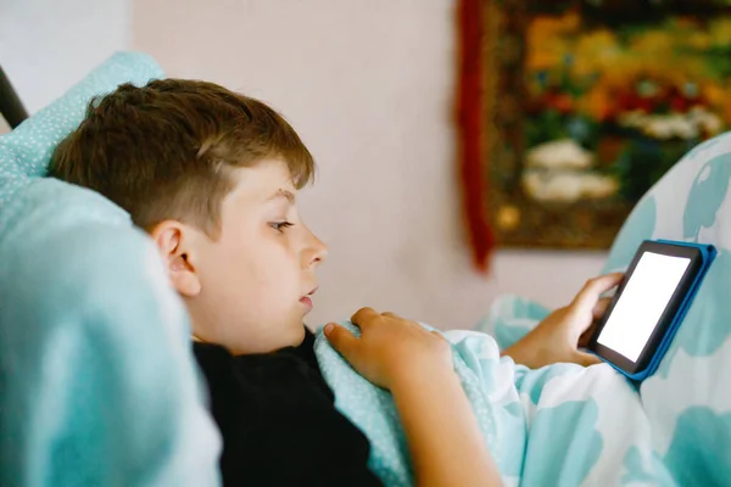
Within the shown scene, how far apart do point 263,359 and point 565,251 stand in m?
1.20

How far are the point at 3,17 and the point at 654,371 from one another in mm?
1105

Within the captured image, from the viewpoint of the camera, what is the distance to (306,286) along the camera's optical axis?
70 centimetres

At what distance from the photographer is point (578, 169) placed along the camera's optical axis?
61.6 inches

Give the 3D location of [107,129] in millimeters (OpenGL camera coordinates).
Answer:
(-275, 121, -667)

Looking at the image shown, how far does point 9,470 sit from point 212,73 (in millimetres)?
1309

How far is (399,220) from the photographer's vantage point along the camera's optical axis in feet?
5.40

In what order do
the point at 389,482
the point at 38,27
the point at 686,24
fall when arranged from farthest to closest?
the point at 686,24, the point at 38,27, the point at 389,482

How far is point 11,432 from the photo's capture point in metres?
0.40

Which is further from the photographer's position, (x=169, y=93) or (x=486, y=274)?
(x=486, y=274)

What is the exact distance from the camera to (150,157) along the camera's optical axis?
644mm

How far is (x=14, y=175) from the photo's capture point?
65 cm

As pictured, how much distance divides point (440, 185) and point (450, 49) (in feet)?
1.14

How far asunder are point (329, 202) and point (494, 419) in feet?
3.59

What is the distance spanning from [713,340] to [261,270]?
443mm

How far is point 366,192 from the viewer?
1638 millimetres

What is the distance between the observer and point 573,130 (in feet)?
5.12

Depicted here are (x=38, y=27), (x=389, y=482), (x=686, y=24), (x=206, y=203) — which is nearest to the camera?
(x=389, y=482)

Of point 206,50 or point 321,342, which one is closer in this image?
point 321,342

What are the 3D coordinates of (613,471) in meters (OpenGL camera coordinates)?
(0.22, -0.20, -0.56)

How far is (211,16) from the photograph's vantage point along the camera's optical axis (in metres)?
1.56

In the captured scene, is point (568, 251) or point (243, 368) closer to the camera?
point (243, 368)

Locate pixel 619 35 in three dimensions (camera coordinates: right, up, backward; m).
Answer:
(0.62, 0.50, -1.52)
